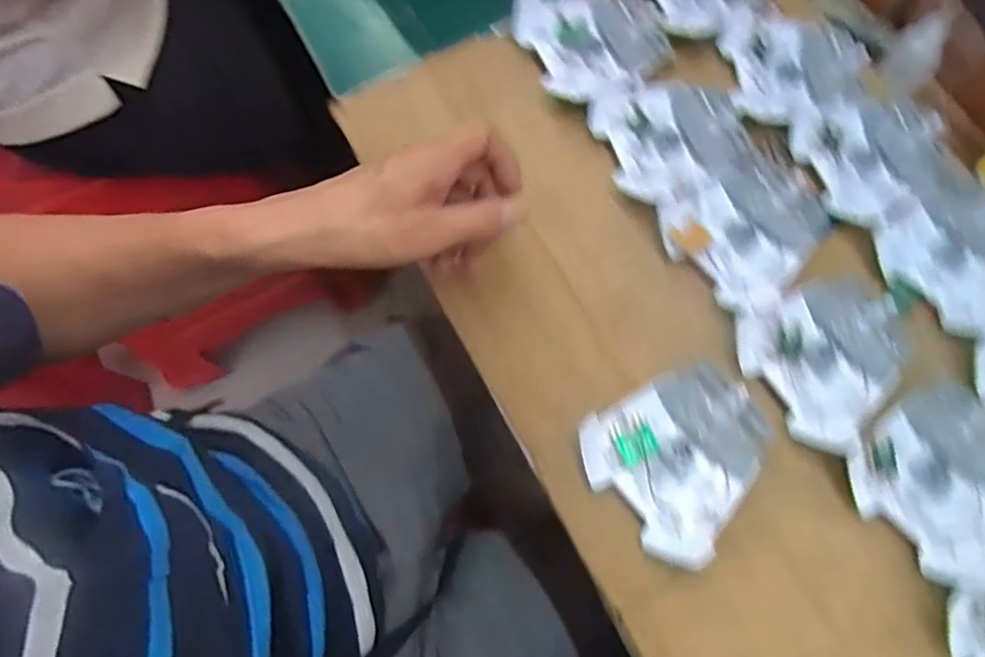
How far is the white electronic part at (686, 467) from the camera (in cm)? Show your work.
Endpoints: (589, 414), (713, 557)
Actual size ≈ 11.7 cm
Size in the image = sqrt((713 - 589)^2 + (557 - 414)^2) = 189 px
Focal length ≈ 630 px
Distance = focal length * actual size / size in the image = 630 * 11.7 / 189 = 39.0 cm
